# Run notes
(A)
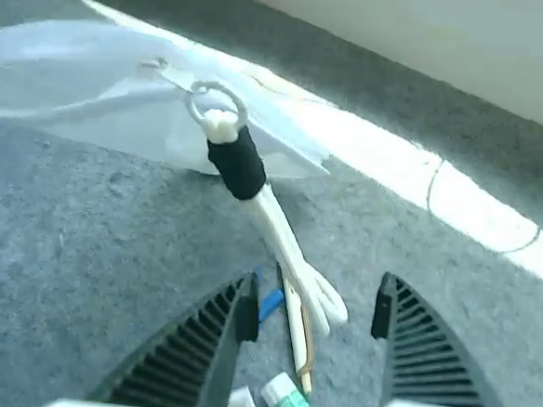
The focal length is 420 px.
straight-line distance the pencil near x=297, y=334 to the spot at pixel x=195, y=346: 19 cm
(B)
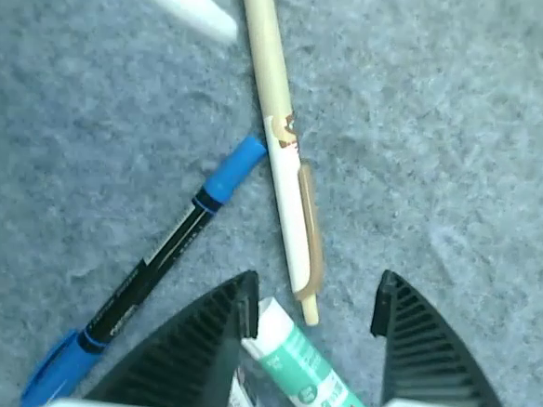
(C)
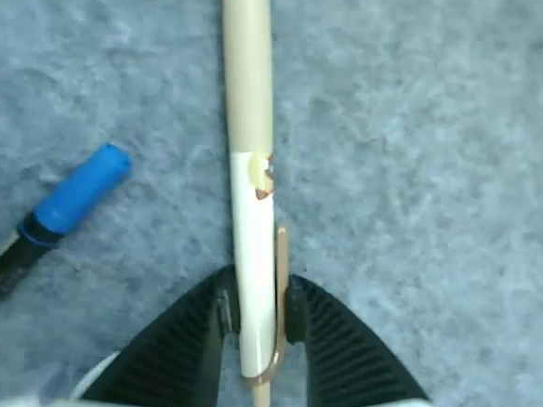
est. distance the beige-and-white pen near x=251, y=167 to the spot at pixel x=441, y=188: 5 cm
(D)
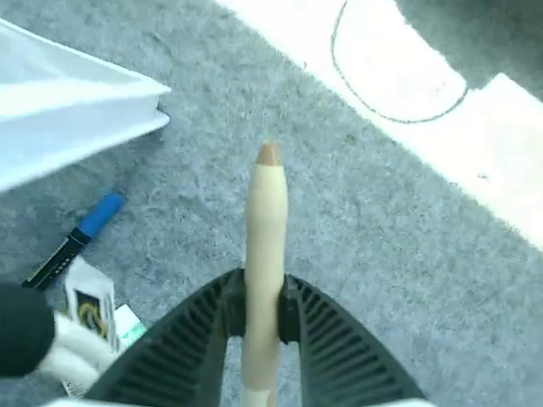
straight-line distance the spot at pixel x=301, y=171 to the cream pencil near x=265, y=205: 15 cm
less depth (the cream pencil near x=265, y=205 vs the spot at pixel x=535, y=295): The cream pencil near x=265, y=205
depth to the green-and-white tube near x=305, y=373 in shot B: 15 cm
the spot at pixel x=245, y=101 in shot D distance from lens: 25 cm
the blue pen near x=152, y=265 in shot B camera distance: 16 cm
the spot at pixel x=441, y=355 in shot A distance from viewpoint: 9 cm
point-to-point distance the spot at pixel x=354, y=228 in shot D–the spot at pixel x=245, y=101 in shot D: 10 cm
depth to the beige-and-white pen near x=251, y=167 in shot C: 10 cm
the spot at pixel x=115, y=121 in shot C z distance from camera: 11 cm
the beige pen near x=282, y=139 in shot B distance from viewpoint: 15 cm
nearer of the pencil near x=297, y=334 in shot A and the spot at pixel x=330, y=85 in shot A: The pencil near x=297, y=334 in shot A
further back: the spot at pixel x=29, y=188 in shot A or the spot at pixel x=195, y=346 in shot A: The spot at pixel x=29, y=188 in shot A
